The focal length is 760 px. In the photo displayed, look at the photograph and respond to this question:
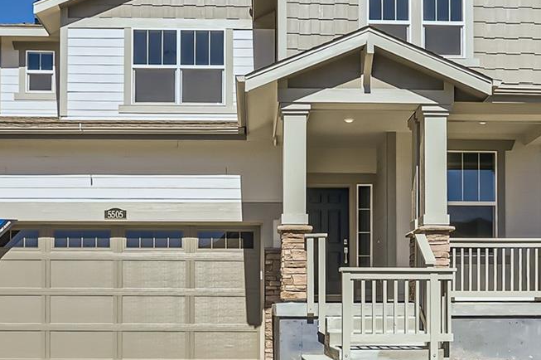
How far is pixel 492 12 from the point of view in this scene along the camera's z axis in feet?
43.0

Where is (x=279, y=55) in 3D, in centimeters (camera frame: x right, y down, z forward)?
(16, -205, 1283)

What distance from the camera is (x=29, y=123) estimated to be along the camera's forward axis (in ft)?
42.9

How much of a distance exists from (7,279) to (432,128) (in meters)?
7.37

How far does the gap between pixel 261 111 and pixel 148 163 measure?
8.20 feet

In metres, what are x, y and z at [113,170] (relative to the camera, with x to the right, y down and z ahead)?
(-2.66, -0.15, 12.97)

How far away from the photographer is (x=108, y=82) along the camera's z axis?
1418 centimetres

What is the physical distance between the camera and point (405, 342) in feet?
29.6

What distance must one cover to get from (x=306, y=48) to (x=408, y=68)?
2.46m

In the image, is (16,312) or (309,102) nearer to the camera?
(309,102)

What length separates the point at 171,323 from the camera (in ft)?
41.4

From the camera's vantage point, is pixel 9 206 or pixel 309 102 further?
pixel 9 206

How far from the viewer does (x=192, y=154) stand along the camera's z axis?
42.7 ft

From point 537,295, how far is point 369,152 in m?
4.12

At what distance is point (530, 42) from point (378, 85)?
378 centimetres

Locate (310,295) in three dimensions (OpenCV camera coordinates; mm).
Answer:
(542, 1573, 10203)

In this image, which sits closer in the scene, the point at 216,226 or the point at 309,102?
the point at 309,102

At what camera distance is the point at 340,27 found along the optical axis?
13.0 metres

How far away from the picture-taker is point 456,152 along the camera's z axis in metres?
13.3

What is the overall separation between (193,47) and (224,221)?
360 centimetres

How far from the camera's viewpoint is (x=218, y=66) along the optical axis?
14216 millimetres
